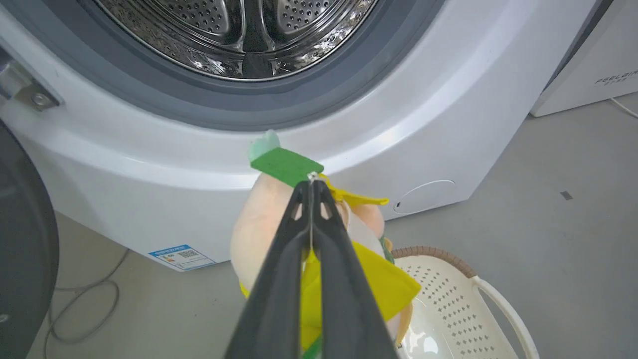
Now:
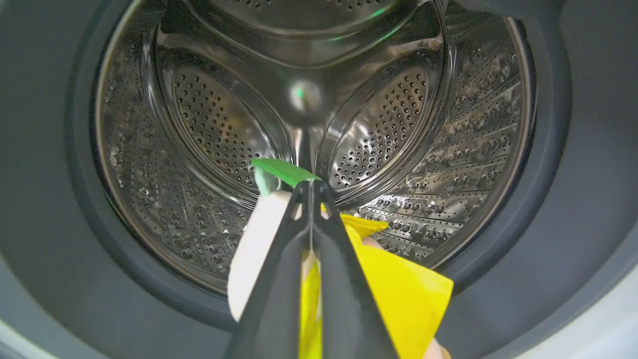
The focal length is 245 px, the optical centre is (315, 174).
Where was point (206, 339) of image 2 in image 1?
[166, 78]
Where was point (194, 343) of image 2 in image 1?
[156, 76]
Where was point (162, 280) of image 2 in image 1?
[120, 34]
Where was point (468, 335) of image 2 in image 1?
[362, 57]
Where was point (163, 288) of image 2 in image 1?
[123, 39]
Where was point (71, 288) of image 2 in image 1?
out of view
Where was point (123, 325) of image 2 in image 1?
[93, 35]
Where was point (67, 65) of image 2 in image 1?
out of view
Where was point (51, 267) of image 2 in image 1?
out of view
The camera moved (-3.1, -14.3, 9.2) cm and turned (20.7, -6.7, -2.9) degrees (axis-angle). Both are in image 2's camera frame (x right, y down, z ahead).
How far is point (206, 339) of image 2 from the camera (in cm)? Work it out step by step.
Match in image 1: (166, 78)
Lens distortion: small
With the camera's turn undone = (166, 78) rotated by (-20.7, 6.7, 2.9) degrees = (214, 168)
Disparity in y = 168 - 339 = -171 px
Pixels from centre = 168 - 174 = -6 px
Depth = (focal length * move down - pixels from centre * move ahead) / disparity = (245 * (-14.3) - (-6) * 9.2) / (-171) = (-3503.5 - (-55.2)) / (-171) = -3448.3 / (-171) = 20.2 cm
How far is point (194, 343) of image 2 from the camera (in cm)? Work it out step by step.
Match in image 1: (156, 76)
Lens distortion: small
With the camera's turn undone = (156, 76) rotated by (-20.7, 6.7, 2.9) degrees = (206, 166)
Disparity in y = 166 - 343 = -177 px
Pixels from centre = 166 - 174 = -8 px
Depth = (focal length * move down - pixels from centre * move ahead) / disparity = (245 * (-14.3) - (-8) * 9.2) / (-177) = (-3503.5 - (-73.6)) / (-177) = -3429.9 / (-177) = 19.4 cm
